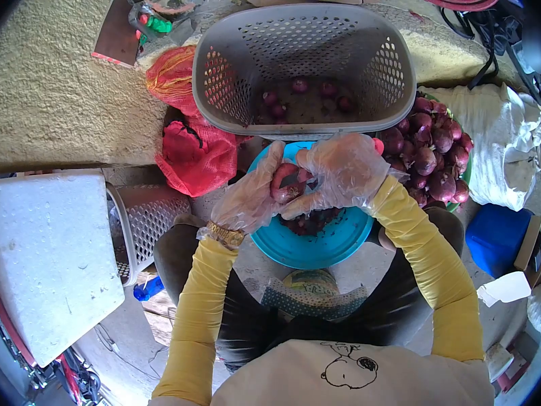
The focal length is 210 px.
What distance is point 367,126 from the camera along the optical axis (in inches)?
12.70

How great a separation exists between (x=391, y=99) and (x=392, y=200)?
30.7 centimetres

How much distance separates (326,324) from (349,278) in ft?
1.53

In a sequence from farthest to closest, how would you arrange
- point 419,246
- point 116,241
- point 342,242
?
point 116,241 > point 342,242 > point 419,246

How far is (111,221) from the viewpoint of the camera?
2.313ft

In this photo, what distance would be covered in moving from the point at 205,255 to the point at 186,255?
42 mm

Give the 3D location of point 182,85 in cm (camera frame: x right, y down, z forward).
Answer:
(-24.0, -32.0, 46.6)

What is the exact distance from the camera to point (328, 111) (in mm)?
694

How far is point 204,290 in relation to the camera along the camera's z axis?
0.868 ft

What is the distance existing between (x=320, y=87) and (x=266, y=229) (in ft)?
1.79

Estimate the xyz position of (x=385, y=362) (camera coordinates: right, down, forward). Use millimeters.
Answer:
(146, 202, 177)

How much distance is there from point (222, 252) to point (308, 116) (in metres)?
0.61

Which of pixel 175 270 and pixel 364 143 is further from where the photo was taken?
pixel 175 270

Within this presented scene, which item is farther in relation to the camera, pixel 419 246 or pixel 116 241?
pixel 116 241

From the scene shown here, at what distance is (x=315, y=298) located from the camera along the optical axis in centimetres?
42.3

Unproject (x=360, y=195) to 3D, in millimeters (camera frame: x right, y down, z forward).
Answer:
(111, -9, 241)

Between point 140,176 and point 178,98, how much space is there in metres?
0.57

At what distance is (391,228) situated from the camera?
9.28 inches

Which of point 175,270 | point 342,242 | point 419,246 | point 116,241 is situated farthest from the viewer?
point 116,241

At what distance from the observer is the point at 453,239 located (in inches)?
9.01

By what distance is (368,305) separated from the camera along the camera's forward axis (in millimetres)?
352

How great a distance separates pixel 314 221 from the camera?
0.76m

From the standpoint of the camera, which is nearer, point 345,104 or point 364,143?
point 364,143
